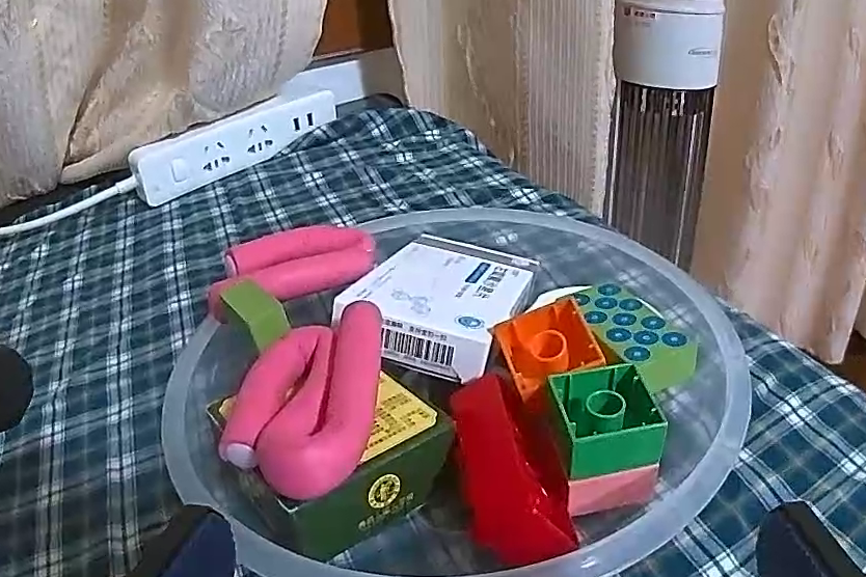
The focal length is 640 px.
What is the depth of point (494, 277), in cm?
28.6
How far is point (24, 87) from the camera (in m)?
0.379
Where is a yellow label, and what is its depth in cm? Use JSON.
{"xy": [402, 415], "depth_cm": 21.0}
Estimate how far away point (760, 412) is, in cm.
24.8
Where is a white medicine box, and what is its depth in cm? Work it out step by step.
Location: (439, 305)
Edges: (353, 285), (500, 322)
Size in the image = √((500 − 353)² + (322 − 285)²) = 152 px
Physical size ≈ 6.0 cm
Distance = focal length × physical size / size in the image = 640 × 6.0 / 152 = 25.3 cm
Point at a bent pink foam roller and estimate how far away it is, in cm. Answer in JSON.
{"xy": [315, 404], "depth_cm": 19.0}
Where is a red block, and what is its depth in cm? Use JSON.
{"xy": [512, 476], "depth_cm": 18.7}
